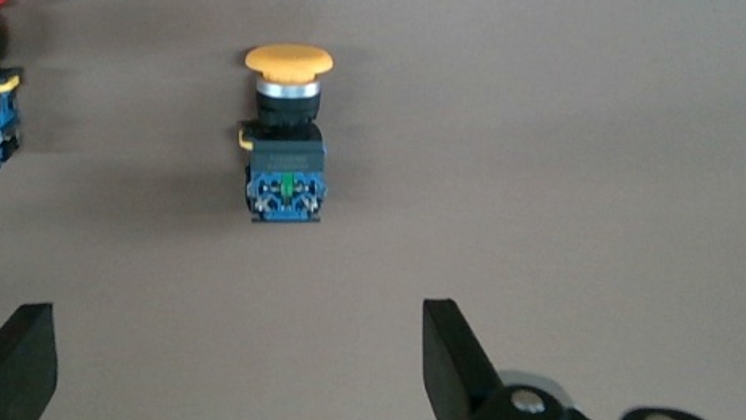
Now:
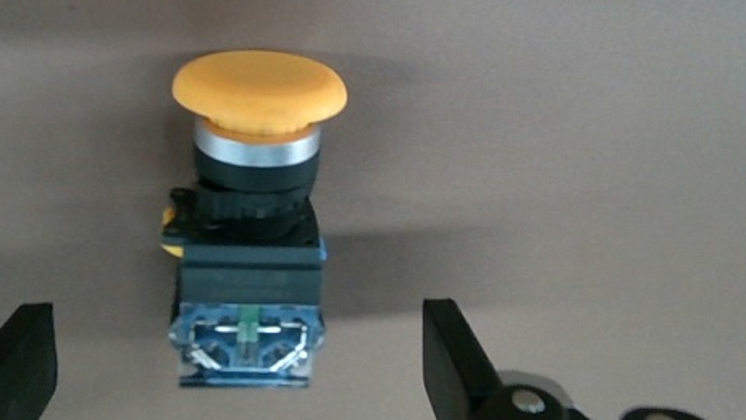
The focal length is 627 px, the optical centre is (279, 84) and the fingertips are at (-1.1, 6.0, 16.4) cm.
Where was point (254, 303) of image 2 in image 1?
[290, 172]
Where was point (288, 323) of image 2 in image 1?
[308, 184]
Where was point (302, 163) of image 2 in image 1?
[312, 97]
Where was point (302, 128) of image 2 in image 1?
[312, 78]
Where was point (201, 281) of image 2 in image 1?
[262, 160]
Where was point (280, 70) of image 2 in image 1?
[298, 50]
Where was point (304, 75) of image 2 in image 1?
[311, 52]
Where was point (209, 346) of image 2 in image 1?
[266, 198]
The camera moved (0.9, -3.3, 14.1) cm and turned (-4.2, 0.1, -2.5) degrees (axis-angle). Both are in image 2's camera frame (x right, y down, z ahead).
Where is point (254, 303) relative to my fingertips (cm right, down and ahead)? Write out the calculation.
In image 1: (290, 172)
Lens distortion: small
Corrected for the turn = (290, 172) rotated by (4.2, -0.1, 2.5) degrees = (286, 126)
Parallax in y = 126 − 303 = -177 px
Pixels from centre = 126 − 84 = 42 px
Depth = (focal length × move down − pixels from centre × move ahead) / parallax = (627 × (-3.3) − 42 × 14.1) / (-177) = (-2069.1 − 592.2) / (-177) = -2661.3 / (-177) = 15.0 cm
Right of the camera = (x − centre x) × depth / focal length = (254 − 279) × 15.0 / 627 = -0.6 cm
Down from the camera = (y − centre y) × depth / focal length = (303 − 84) × 15.0 / 627 = 5.2 cm
From the fingertips = (right, down, depth) − fingertips = (-0.6, 5.2, 15.0) − (-1.1, 6.0, 16.4) = (0.5, -0.8, -1.4) cm
Between the fingers? yes
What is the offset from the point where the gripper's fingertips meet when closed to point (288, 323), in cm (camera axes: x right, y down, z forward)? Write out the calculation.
In image 1: (308, 184)
Lens distortion: small
Corrected for the turn = (308, 184) rotated by (4.2, -0.1, 2.5) degrees = (303, 138)
Parallax in y = 138 − 323 = -185 px
Pixels from centre = 138 − 84 = 54 px
Depth = (focal length × move down − pixels from centre × move ahead) / parallax = (627 × (-3.3) − 54 × 14.1) / (-185) = (-2069.1 − 761.4) / (-185) = -2830.5 / (-185) = 15.3 cm
Right of the camera = (x − centre x) × depth / focal length = (288 − 279) × 15.3 / 627 = 0.2 cm
Down from the camera = (y − centre y) × depth / focal length = (323 − 84) × 15.3 / 627 = 5.8 cm
From the fingertips = (right, down, depth) − fingertips = (0.2, 5.8, 15.3) − (-1.1, 6.0, 16.4) = (1.3, -0.2, -1.1) cm
Between the fingers? yes
